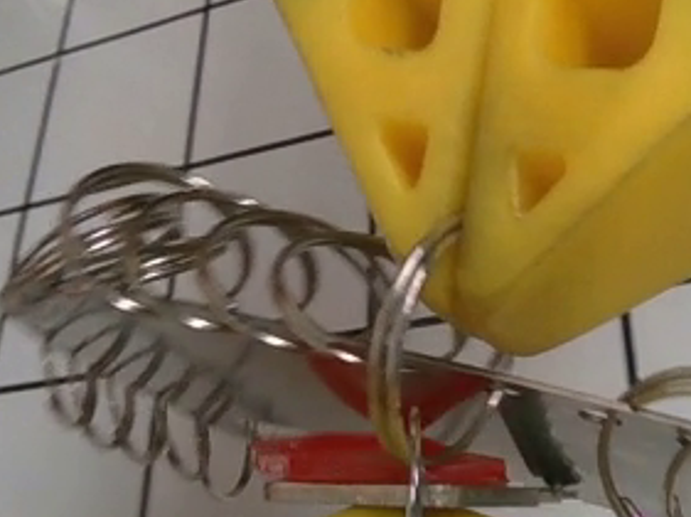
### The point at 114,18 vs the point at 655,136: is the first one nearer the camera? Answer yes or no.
no

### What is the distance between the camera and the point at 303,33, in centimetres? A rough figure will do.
9 centimetres

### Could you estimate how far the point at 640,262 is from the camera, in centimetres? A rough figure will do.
9 centimetres

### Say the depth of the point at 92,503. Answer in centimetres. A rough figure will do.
42 centimetres

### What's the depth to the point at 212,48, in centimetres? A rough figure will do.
50 centimetres

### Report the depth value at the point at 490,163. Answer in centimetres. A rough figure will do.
8 centimetres

